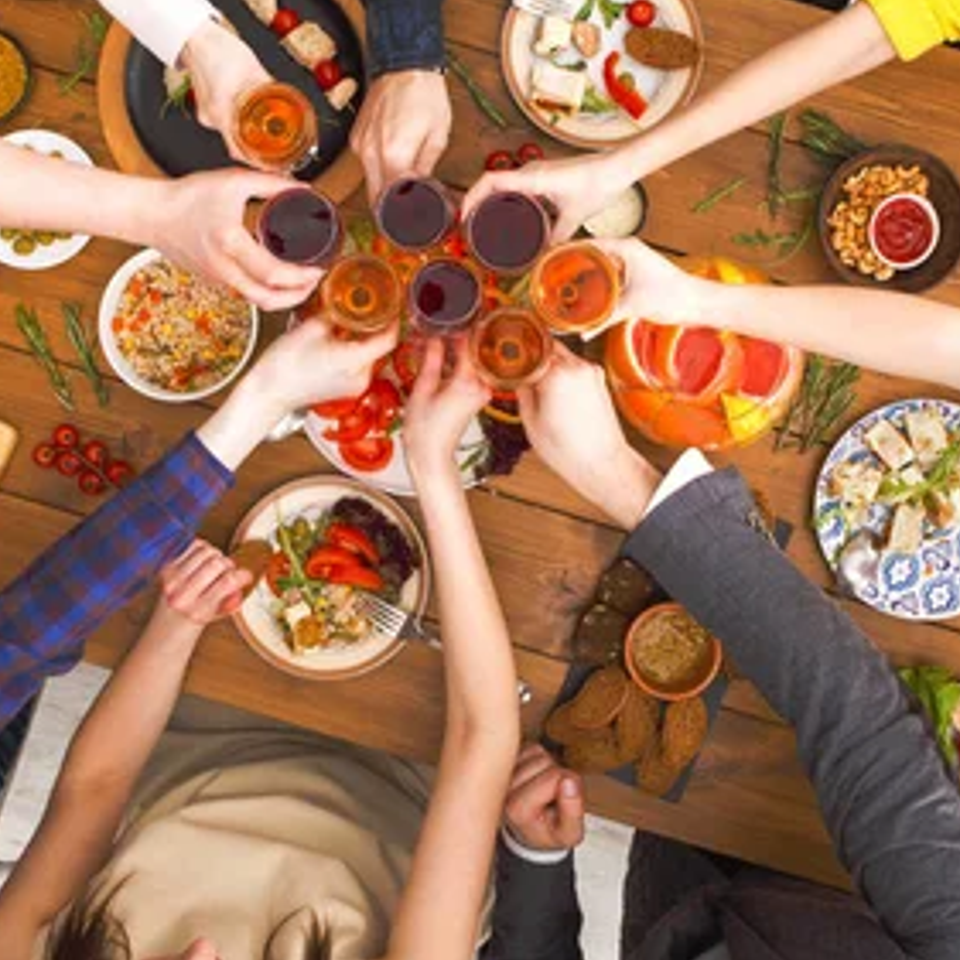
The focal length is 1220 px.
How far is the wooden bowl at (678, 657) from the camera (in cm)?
155.3
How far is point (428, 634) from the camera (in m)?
1.562
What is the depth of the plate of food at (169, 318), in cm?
159.2
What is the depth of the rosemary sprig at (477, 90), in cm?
163.3
